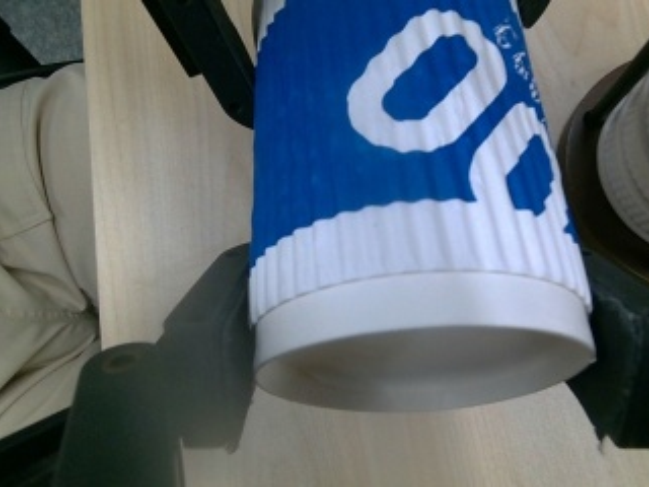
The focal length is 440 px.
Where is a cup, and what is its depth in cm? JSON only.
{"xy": [420, 293], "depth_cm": 5.7}
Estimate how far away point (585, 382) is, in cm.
7.9
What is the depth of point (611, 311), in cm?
7.2
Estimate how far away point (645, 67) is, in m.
0.14
